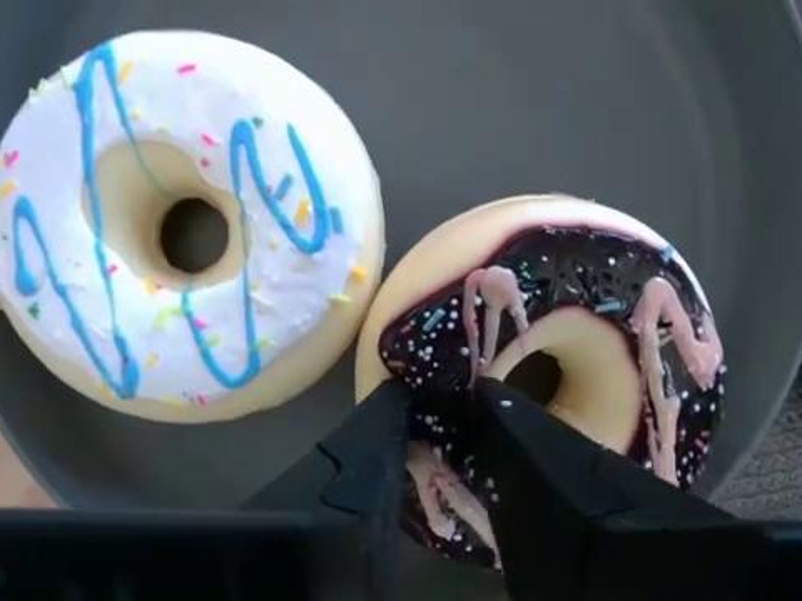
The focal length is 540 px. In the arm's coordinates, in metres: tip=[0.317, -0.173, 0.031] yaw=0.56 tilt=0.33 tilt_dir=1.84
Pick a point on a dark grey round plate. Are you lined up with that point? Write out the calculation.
Dark grey round plate: pixel (767, 251)
Spot straight below the gripper: (422, 400)
Gap right in the image ≈ 0.095 m
Gap up in the image ≈ 0.033 m
Image right, in the arm's axes = (cos(yaw), sin(yaw)) = (cos(0.56), sin(0.56)) = (0.847, 0.531)
Image up, in the arm's axes = (-sin(yaw), cos(yaw)) = (-0.531, 0.847)
Move = gap right × image right + gap up × image up = 0.095 × (0.847, 0.531) + 0.033 × (-0.531, 0.847) = (0.063, 0.078) m
New position = tip + move = (0.317, -0.173) + (0.063, 0.078) = (0.380, -0.095) m
Distance to move = √(0.063² + 0.078²) = 0.100 m
Lined up (within 0.02 m)? 0.100 ≥ 0.02, so no
